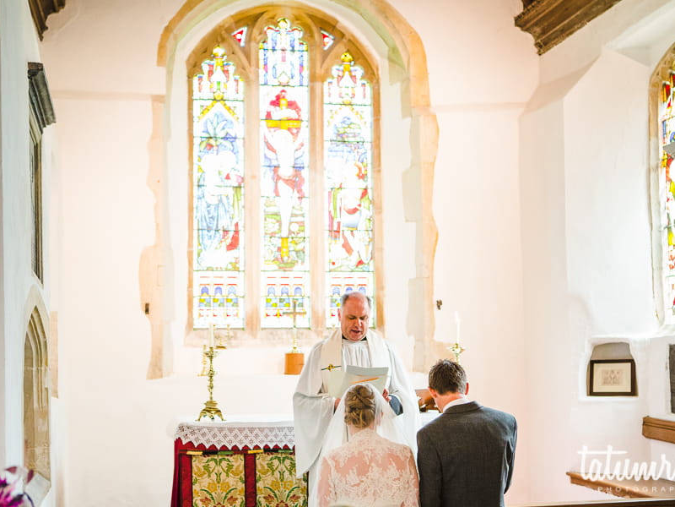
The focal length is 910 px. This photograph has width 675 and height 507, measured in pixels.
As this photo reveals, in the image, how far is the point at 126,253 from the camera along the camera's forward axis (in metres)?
8.37

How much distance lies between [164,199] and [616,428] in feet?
15.1

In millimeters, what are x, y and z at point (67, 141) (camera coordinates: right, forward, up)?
(-2486, 8373, 1031)

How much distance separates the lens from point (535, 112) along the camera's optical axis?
882 cm

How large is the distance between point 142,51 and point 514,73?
367 centimetres

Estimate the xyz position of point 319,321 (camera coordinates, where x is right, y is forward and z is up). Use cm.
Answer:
(-18, 916, -68)

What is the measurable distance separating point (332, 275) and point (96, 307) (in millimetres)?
2394

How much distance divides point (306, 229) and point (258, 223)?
50 cm

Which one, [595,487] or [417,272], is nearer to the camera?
[595,487]

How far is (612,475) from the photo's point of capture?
7737 millimetres

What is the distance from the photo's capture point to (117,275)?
833 centimetres

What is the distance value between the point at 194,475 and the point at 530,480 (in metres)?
3.67

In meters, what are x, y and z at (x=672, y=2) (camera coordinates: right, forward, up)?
(2.65, 7.20, 1.99)

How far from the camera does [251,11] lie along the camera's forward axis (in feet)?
30.8

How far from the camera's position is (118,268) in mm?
8342

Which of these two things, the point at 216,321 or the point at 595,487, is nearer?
the point at 595,487

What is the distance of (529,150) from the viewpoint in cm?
892

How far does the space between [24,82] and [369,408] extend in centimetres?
301

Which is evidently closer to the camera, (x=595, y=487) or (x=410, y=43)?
(x=595, y=487)

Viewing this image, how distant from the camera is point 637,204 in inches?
325

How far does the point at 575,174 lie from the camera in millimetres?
8283
